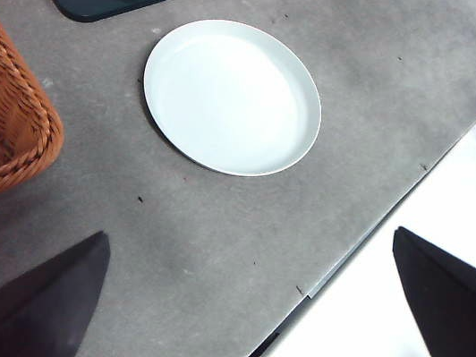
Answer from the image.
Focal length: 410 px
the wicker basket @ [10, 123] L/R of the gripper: left
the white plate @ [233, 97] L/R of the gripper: left
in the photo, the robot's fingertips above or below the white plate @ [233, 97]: below
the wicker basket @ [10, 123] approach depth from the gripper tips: 19 centimeters
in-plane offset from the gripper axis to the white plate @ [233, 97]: 2 centimeters left, 3 centimeters down
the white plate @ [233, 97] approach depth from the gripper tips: 31 centimeters
